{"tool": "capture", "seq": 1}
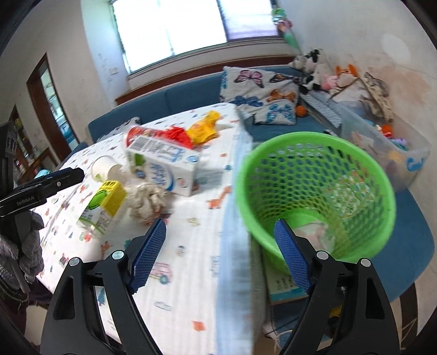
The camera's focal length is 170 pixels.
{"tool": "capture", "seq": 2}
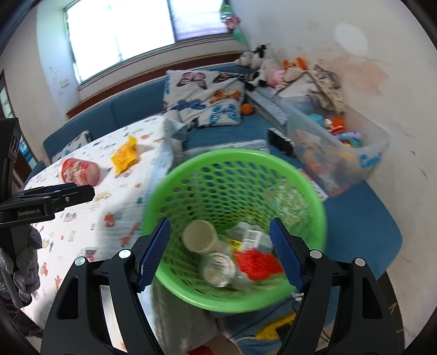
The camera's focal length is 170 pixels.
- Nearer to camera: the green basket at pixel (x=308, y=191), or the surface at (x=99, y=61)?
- the green basket at pixel (x=308, y=191)
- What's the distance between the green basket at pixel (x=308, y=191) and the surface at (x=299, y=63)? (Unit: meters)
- 0.929 metres
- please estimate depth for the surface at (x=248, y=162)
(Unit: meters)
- 0.316 metres
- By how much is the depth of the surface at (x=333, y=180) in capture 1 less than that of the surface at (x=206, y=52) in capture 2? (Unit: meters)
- 1.214 metres
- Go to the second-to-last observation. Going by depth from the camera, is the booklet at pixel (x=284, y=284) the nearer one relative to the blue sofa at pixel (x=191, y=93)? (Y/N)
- Y
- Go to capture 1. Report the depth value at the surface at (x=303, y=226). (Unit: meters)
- 0.347 metres
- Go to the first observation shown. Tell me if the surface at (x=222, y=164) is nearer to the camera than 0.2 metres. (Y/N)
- N
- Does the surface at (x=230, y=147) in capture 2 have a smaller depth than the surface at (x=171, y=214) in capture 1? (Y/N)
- N
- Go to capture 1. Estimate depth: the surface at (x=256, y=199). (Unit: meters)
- 0.306 metres
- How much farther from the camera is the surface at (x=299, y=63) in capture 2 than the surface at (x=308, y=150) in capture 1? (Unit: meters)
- 0.433 metres
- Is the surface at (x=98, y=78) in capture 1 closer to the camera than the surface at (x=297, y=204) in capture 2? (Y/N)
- N
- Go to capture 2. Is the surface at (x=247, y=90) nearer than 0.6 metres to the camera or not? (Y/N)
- N
